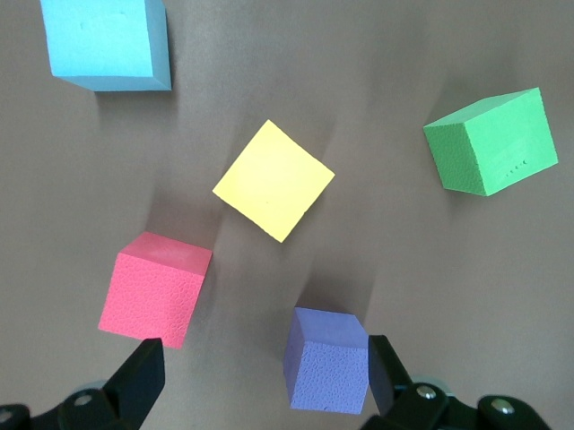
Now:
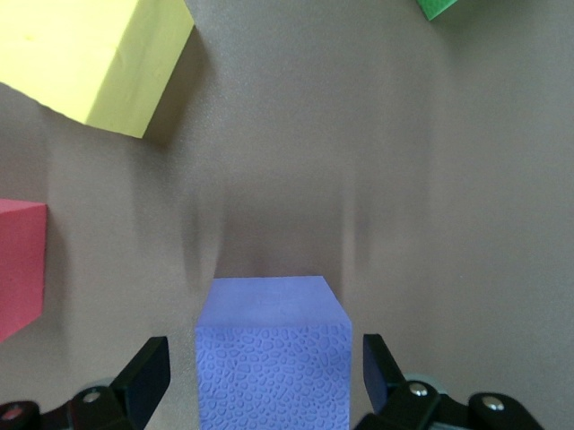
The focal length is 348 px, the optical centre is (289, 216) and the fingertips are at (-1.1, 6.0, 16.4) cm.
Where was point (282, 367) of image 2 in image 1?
[340, 365]
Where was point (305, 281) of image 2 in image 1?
[346, 318]
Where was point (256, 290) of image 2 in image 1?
[323, 320]
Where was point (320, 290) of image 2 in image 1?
[356, 326]
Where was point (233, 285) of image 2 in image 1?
[309, 314]
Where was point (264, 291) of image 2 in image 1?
[327, 322]
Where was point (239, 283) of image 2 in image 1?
[311, 313]
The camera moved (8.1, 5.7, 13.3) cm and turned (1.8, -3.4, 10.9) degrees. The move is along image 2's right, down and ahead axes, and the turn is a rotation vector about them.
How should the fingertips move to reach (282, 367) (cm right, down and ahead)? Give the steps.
Same point in image 1: (340, 365)
Lens distortion: small
With the camera's turn undone = (340, 365) rotated by (-1.8, 3.4, -10.9) degrees = (391, 365)
Parallax in x = 391 - 282 = 109 px
Pixels from centre = 391 - 289 = 102 px
Depth = (focal length * move right - pixels from centre * move ahead) / parallax = (348 * 8.1 - 102 * 13.3) / 109 = (2818.8 - 1356.6) / 109 = 1462.2 / 109 = 13.4 cm
Right of the camera = (x - centre x) * depth / focal length = (282 - 289) * 13.4 / 348 = -0.3 cm
Down from the camera = (y - centre y) * depth / focal length = (367 - 216) * 13.4 / 348 = 5.8 cm
Offset = (right, down, depth) - fingertips = (-0.3, 5.8, 13.4) - (-1.1, 6.0, 16.4) = (0.8, -0.2, -3.0) cm
Would the fingertips close on that exact spot? maybe
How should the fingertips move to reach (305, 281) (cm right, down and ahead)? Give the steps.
Same point in image 1: (346, 318)
Lens distortion: small
With the camera's turn undone = (346, 318) rotated by (-1.8, 3.4, -10.9) degrees = (388, 316)
Parallax in x = 388 - 305 = 83 px
Pixels from centre = 388 - 289 = 99 px
Depth = (focal length * move right - pixels from centre * move ahead) / parallax = (348 * 8.1 - 99 * 13.3) / 83 = (2818.8 - 1316.7) / 83 = 1502.1 / 83 = 18.1 cm
Right of the camera = (x - centre x) * depth / focal length = (305 - 289) * 18.1 / 348 = 0.8 cm
Down from the camera = (y - centre y) * depth / focal length = (281 - 216) * 18.1 / 348 = 3.4 cm
Offset = (right, down, depth) - fingertips = (0.8, 3.4, 18.1) - (-1.1, 6.0, 16.4) = (1.9, -2.6, 1.7) cm
Would the fingertips close on that exact spot? no
